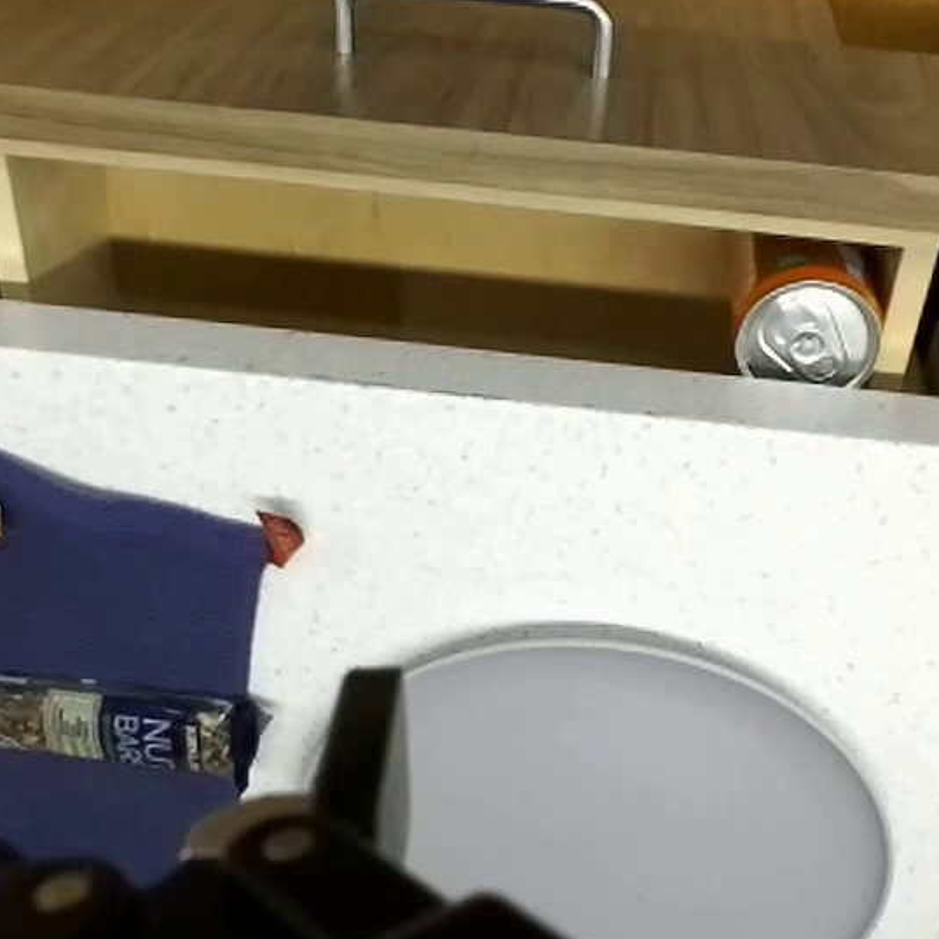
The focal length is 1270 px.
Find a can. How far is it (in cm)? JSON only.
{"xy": [812, 313], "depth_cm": 47.7}
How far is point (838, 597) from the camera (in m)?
0.487
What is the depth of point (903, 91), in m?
0.506
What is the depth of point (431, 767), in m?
0.556
